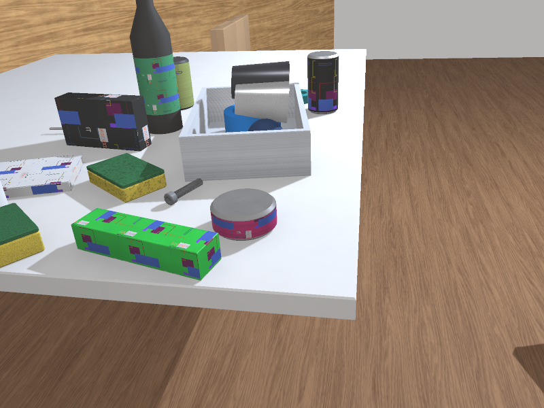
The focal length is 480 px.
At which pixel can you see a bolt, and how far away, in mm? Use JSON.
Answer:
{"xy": [182, 192], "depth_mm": 706}

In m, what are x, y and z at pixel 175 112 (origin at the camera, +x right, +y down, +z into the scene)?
(-0.194, -0.185, 0.975)

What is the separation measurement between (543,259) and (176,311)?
1309mm

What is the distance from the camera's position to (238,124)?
2.906 ft

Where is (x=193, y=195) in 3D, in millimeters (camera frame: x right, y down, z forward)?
(-117, -13, 721)

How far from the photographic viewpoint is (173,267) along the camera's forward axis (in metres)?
0.540

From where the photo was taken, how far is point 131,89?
4.346 feet

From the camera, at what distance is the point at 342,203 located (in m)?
0.675

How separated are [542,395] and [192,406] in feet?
2.931

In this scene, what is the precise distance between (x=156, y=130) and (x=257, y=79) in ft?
0.780

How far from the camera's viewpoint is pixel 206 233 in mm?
549

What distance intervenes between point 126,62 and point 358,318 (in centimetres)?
116.2

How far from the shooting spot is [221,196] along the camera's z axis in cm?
63.4

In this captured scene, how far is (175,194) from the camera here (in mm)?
697

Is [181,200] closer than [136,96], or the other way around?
[181,200]

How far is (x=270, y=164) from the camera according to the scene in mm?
754

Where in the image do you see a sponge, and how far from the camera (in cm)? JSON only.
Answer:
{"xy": [126, 177], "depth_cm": 72.1}

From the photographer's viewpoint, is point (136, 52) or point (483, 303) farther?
point (483, 303)

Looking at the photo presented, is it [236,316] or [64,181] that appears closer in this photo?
[64,181]

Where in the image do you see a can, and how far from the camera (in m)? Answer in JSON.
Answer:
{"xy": [243, 214], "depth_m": 0.588}
